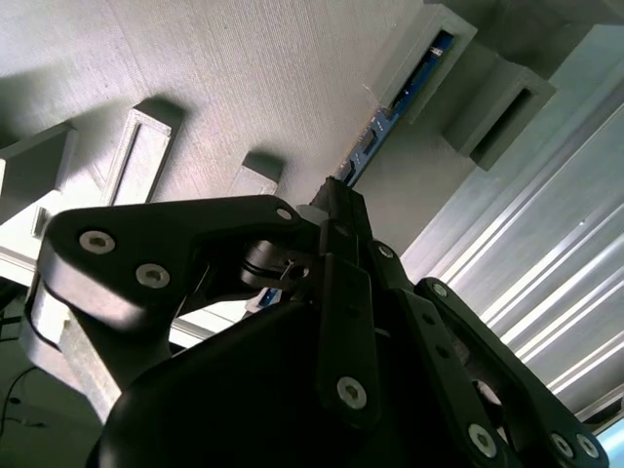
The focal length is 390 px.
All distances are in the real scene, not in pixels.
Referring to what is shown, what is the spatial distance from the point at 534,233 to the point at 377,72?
11.7cm

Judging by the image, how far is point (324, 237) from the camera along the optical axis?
0.115 meters

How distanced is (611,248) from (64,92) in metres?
0.268

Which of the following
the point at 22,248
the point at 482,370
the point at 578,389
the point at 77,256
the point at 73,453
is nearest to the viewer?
the point at 77,256

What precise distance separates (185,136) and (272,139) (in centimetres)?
3.7

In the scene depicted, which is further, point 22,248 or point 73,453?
point 73,453

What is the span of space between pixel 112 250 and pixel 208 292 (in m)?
0.034

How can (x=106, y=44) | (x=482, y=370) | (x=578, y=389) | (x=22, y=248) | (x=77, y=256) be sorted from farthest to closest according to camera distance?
(x=578, y=389) → (x=22, y=248) → (x=106, y=44) → (x=482, y=370) → (x=77, y=256)

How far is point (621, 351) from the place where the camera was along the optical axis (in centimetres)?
23.2

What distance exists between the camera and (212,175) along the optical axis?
0.174 metres

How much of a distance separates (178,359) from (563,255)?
205mm

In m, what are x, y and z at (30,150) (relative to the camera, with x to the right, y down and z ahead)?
(-0.105, -0.030, 0.143)

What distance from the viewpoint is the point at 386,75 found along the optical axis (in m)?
0.137

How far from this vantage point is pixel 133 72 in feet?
0.497

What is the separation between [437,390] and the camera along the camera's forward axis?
7.5 centimetres

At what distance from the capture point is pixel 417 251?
0.198 m

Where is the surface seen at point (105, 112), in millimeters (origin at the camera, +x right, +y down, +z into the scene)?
(-86, -49, 160)

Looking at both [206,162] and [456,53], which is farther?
[206,162]

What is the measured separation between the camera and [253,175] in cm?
16.2

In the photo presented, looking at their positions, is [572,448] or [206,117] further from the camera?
[206,117]

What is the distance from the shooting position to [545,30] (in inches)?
5.57

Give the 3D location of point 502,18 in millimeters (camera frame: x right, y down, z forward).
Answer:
(70, -78, 140)

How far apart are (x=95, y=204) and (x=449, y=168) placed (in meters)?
0.166
